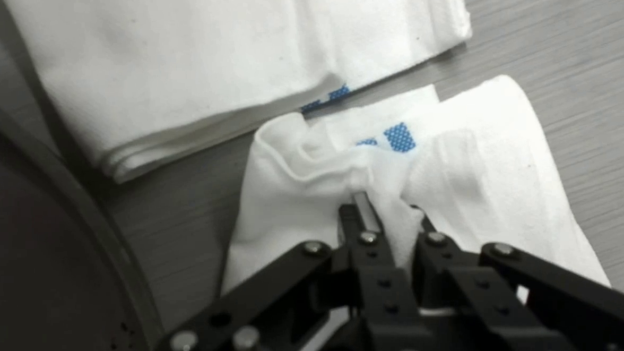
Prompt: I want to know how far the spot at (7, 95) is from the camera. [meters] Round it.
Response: 0.19 meters

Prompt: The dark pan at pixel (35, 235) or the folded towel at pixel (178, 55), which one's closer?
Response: the folded towel

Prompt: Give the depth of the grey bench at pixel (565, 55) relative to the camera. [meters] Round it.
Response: 0.19 meters

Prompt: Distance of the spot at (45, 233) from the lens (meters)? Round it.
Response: 0.20 meters

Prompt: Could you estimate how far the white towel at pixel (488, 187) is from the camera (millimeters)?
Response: 173 millimeters

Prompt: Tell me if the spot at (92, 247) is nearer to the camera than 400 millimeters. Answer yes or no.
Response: yes

